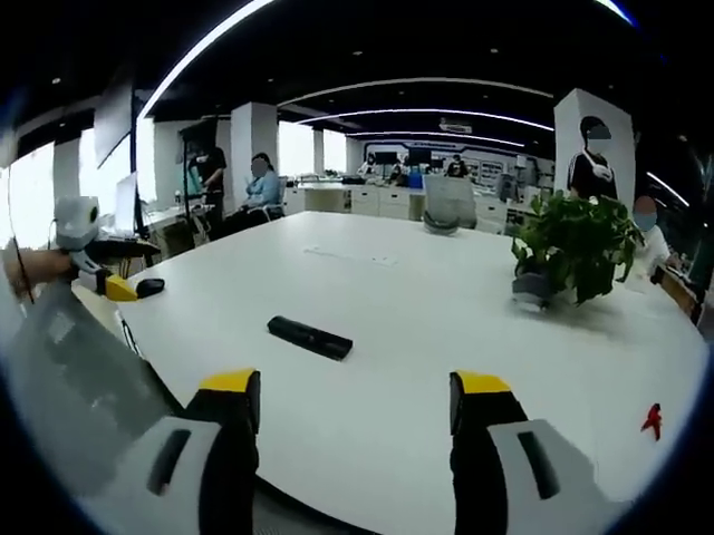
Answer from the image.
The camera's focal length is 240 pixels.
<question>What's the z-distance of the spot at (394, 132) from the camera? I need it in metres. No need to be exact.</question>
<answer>5.16</answer>
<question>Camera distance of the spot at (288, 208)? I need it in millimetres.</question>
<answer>3405</answer>
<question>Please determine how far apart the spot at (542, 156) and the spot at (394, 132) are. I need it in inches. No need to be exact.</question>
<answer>143</answer>
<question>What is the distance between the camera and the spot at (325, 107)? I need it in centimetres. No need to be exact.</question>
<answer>418</answer>
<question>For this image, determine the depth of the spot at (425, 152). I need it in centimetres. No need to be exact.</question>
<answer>483</answer>
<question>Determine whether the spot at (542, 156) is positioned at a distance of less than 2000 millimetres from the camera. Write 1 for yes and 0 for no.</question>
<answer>0</answer>
